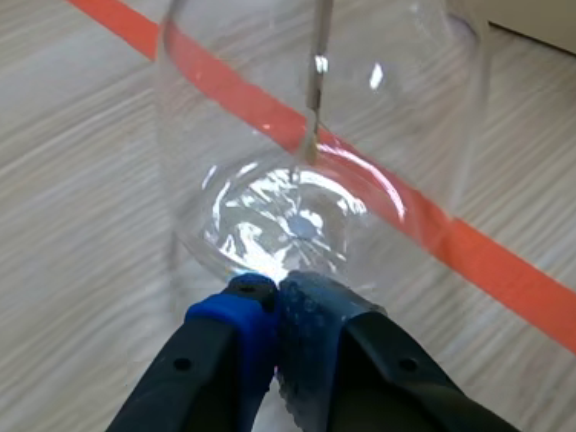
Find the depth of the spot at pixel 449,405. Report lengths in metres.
0.079 metres
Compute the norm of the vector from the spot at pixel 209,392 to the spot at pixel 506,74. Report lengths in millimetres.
233 millimetres
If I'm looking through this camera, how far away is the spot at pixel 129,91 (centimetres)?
26.8 centimetres
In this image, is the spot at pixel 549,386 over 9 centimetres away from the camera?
yes
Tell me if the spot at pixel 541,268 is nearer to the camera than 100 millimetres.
no
